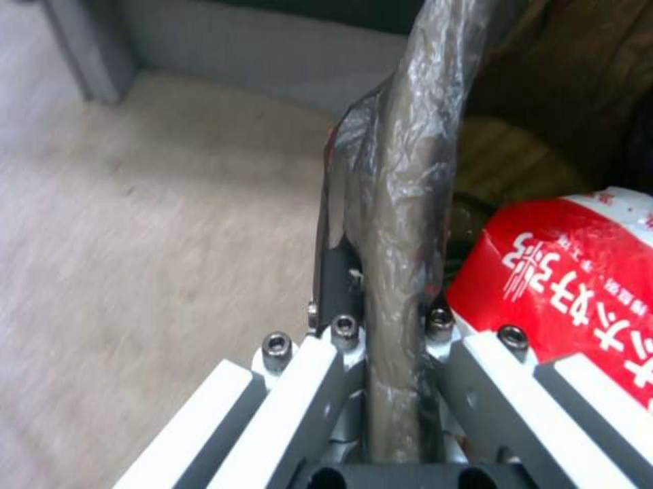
the depth at pixel x=232, y=113, in inches?
22.7 inches

How far is pixel x=640, y=275 from where the picture was taken, in inches?
5.7 inches

Where along the depth axis is pixel x=154, y=395, counting from the camera, in inches?
13.3 inches

Depth reading at pixel x=42, y=196, in inches?
18.1 inches

How far away does pixel x=636, y=375 sit from the point where this was shot, in inches?
5.2 inches

What is the Euclidean distance between pixel x=640, y=275 and pixel x=636, y=375, in inches?
1.4 inches

